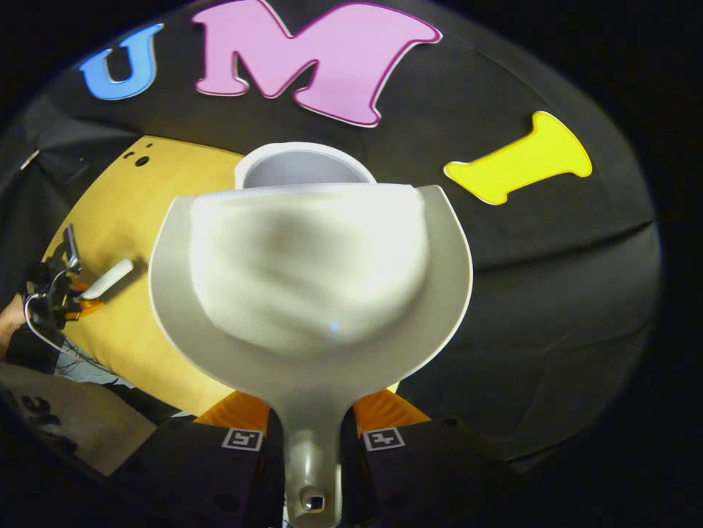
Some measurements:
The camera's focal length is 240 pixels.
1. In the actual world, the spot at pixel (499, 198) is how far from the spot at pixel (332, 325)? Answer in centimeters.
45.7 cm
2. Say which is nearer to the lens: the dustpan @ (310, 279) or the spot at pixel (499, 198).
The dustpan @ (310, 279)
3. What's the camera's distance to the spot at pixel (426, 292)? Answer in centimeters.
15.4 cm
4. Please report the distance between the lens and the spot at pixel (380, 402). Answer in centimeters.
9.7 cm
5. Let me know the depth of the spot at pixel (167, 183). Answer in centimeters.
49.0 cm
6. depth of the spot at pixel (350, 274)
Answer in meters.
0.163 m
